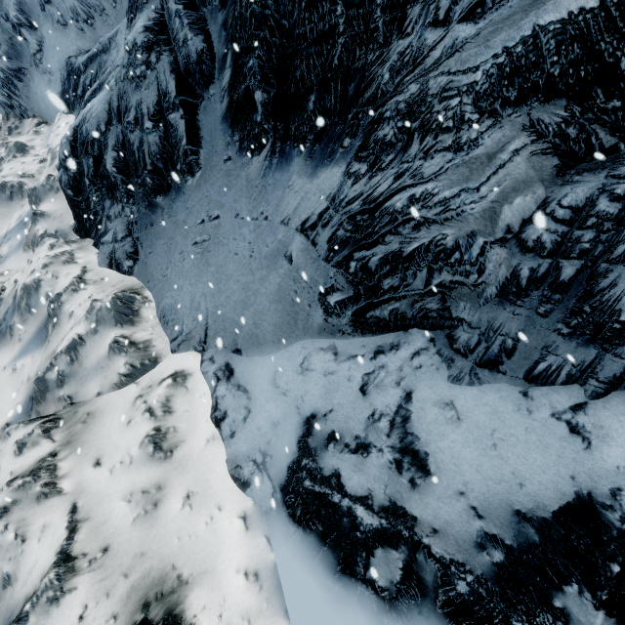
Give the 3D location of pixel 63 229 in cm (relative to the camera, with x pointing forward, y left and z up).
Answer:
(841, 669, 222)

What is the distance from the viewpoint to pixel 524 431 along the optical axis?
2895mm

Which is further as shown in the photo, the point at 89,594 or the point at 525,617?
the point at 89,594

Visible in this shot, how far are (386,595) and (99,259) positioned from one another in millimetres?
7681

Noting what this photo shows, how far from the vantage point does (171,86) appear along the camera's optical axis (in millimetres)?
6527

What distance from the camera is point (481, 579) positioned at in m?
2.40

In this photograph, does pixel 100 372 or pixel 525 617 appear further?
pixel 100 372

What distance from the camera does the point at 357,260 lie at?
12.6 feet

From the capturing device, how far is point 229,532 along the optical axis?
142 inches

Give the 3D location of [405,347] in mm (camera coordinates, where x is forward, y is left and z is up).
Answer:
(3703, -1105, -411)

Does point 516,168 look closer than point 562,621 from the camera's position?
No

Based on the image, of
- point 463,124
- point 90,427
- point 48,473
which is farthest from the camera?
point 90,427

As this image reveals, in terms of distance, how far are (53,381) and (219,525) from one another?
3813 mm

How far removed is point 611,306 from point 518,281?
707 mm

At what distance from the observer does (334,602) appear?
317cm

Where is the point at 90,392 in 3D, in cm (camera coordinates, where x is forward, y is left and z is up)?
(518, 368, -132)

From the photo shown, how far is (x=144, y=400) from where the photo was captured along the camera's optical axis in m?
4.60

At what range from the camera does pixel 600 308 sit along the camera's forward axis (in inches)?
105

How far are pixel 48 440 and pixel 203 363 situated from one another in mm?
2305

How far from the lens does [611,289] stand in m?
2.60

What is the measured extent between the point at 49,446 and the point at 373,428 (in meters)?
4.50

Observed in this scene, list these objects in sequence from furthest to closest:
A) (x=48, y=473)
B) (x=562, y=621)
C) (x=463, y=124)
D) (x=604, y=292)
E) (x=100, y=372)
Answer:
(x=100, y=372), (x=48, y=473), (x=463, y=124), (x=604, y=292), (x=562, y=621)

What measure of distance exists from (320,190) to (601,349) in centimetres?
365
